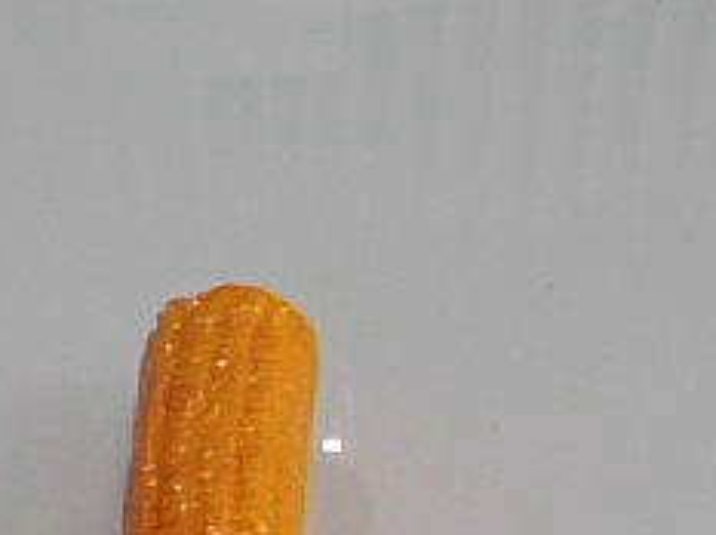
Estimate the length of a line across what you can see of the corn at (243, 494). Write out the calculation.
Actual span ≈ 4.0 cm
Edge pixels: (131, 484), (309, 501)
Span in the image = √((309 - 131)² + (501 - 484)²) = 179 px
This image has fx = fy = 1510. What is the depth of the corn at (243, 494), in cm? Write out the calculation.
Depth = focal length × actual span / span in the image = 1510 × 4.0 / 179 = 33.7 cm
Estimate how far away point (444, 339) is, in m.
0.461
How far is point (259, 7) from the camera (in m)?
0.706
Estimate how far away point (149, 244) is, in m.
0.510
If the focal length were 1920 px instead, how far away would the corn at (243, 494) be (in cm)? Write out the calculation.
Depth = focal length × actual span / span in the image = 1920 × 4.0 / 179 = 42.9 cm
